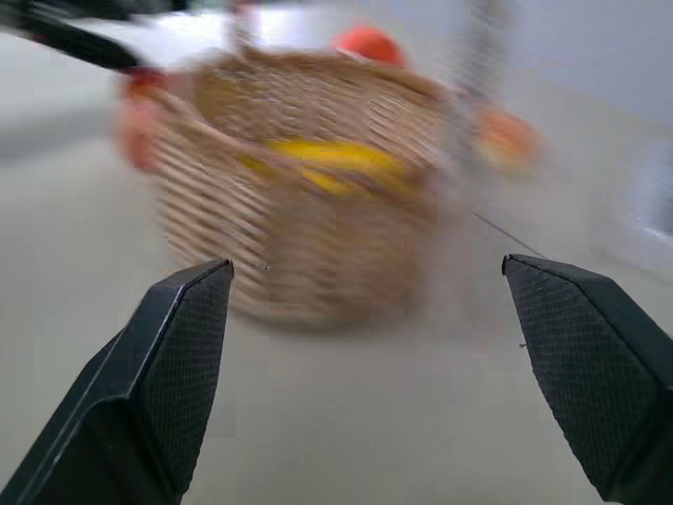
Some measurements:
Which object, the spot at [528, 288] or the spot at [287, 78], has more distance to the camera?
The spot at [287, 78]
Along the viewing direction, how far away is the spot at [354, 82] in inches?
12.3 inches
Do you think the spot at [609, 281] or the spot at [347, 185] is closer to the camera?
The spot at [609, 281]
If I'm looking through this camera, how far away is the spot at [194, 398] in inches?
2.9 inches
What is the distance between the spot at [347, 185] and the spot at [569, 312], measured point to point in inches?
4.4 inches
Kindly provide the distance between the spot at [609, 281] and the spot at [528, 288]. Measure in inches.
0.7 inches
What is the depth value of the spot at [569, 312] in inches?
3.0 inches
